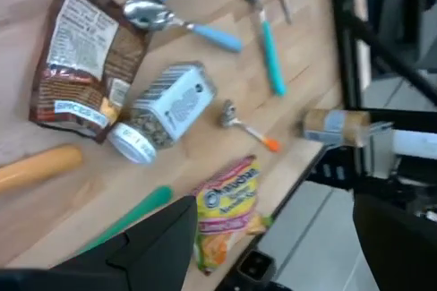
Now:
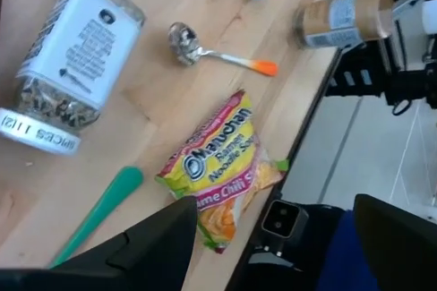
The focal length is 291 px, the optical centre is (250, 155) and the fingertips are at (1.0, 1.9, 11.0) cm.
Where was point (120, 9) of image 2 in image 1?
[206, 85]
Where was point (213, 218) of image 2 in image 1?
[212, 243]
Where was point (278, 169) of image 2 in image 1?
[263, 222]
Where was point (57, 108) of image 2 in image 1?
[153, 133]
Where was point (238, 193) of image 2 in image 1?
[235, 230]
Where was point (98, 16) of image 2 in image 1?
[195, 86]
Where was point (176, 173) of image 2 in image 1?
[199, 200]
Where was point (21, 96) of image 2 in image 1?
[137, 120]
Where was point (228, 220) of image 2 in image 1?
[223, 248]
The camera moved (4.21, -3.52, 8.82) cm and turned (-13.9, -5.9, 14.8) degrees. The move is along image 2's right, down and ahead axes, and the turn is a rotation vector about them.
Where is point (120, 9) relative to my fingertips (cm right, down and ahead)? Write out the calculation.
Same point in image 1: (206, 85)
Lens distortion: small
With the camera's turn undone = (206, 85) rotated by (13.9, 5.9, -14.8) degrees = (206, 18)
Parallax in x = 206 − 120 = 86 px
Pixels from centre = 206 − 250 = -44 px
Depth = (focal length × move right − pixels from centre × move ahead) ÷ parallax = (291 × 4.21 − (-44) × 8.82) ÷ 86 = (1225.11 − (-388.08)) ÷ 86 = 1613.19 ÷ 86 = 18.8 cm
Right of the camera ≈ -8.5 cm
Down from the camera ≈ -9.6 cm
Offset = (right, down, depth) − fingertips = (-8.5, -9.6, 18.8) − (1.0, 1.9, 11.0) = (-9.5, -11.5, 7.8) cm
Between the fingers? no
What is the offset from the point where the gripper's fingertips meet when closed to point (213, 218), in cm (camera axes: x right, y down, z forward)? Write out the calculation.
Same point in image 1: (212, 243)
Lens distortion: small
With the camera's turn undone = (212, 243) rotated by (13.9, 5.9, -14.8) degrees = (257, 173)
Parallax in y = 173 − 218 = -45 px
Pixels from centre = 173 − 155 = 18 px
Depth = (focal length × move down − pixels from centre × move ahead) ÷ parallax = (291 × (-3.52) − 18 × 8.82) ÷ (-45) = (-1024.32 − 158.76) ÷ (-45) = -1183.08 ÷ (-45) = 26.3 cm
Right of the camera = (x − centre x) × depth ÷ focal length = (213 − 250) × 26.3 ÷ 291 = -3.3 cm
Down from the camera = (y − centre y) × depth ÷ focal length = (218 − 155) × 26.3 ÷ 291 = 5.7 cm
Offset = (right, down, depth) − fingertips = (-3.3, 5.7, 26.3) − (1.0, 1.9, 11.0) = (-4.3, 3.8, 15.3) cm
Between the fingers? no
